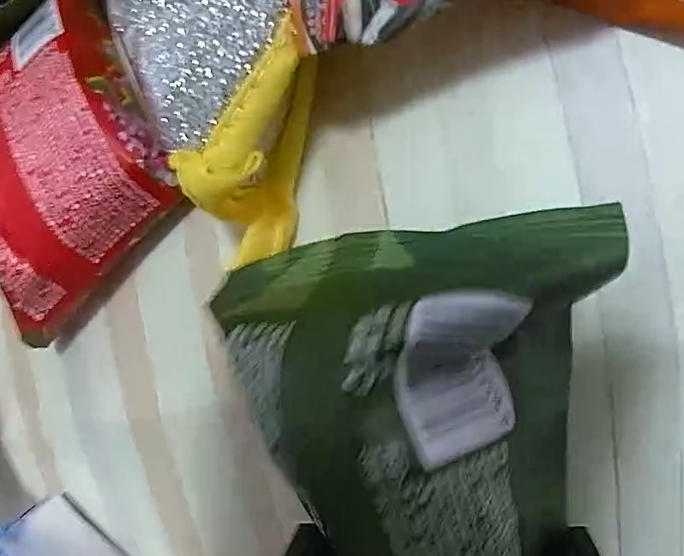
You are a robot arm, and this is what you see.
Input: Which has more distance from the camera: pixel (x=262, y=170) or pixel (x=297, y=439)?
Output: pixel (x=262, y=170)
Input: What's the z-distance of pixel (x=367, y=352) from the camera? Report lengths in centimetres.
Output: 8.8
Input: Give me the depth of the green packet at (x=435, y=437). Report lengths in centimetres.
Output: 8.5
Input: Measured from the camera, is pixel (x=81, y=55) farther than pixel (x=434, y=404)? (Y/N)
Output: Y
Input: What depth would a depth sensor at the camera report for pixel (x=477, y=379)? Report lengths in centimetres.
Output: 8.6
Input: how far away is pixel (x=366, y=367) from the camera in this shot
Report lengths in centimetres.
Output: 8.8
